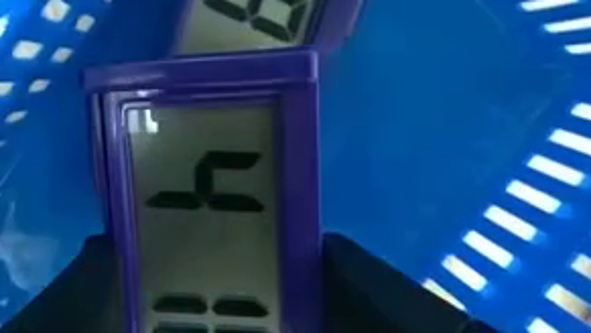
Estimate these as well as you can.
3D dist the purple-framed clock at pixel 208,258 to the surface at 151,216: 0.4 in
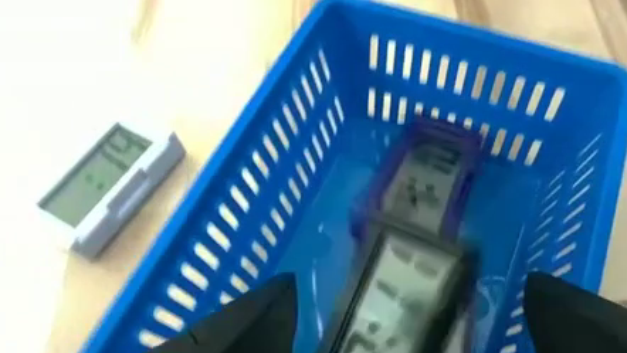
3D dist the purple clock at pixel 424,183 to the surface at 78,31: 8.2 in
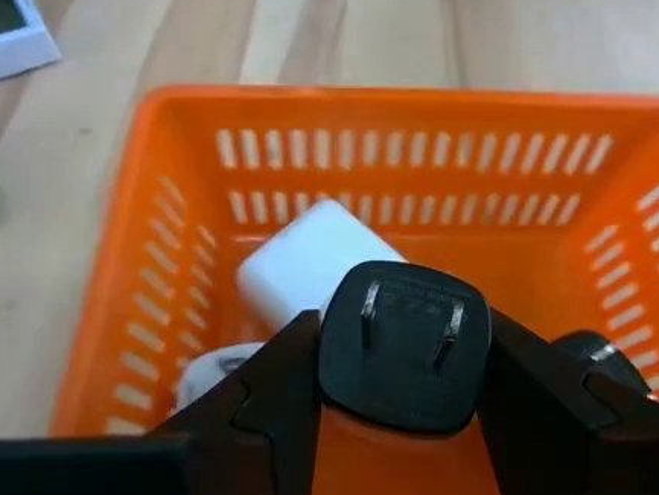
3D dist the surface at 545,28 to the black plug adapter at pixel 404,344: 8.7 in
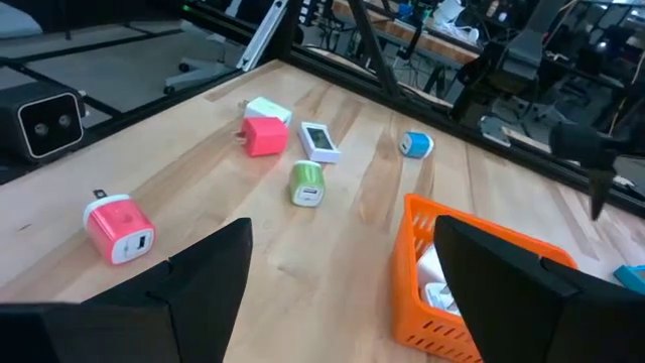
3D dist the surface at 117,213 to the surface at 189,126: 6.6 in
